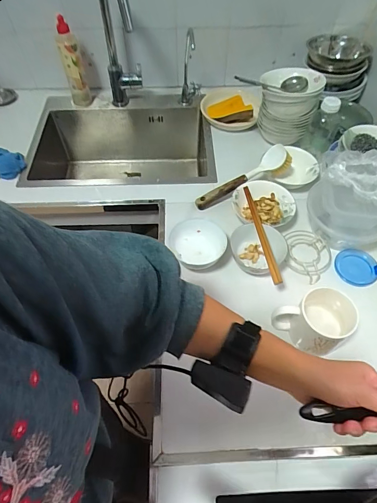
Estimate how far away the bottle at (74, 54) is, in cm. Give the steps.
Edge pixels: (59, 13), (83, 107)
Real span across the view ≈ 25.7 cm
Span in pixels = √((83 - 59)² + (107 - 13)²) = 97 px
Focal length ≈ 330 px
Depth = focal length × real span / span in pixels = 330 × 25.7 / 97 = 87.4 cm
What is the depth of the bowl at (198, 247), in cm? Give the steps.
Edge pixels: (168, 243), (227, 243)
Real span across the view ≈ 12.0 cm
Span in pixels = 227 - 168 = 59 px
Depth = focal length × real span / span in pixels = 330 × 12.0 / 59 = 67.1 cm
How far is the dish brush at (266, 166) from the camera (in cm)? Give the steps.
Edge pixels: (199, 210), (286, 149)
Real span across the view ≈ 24.5 cm
Span in pixels = √((286 - 199)² + (210 - 149)²) = 106 px
Depth = focal length × real span / span in pixels = 330 × 24.5 / 106 = 76.3 cm
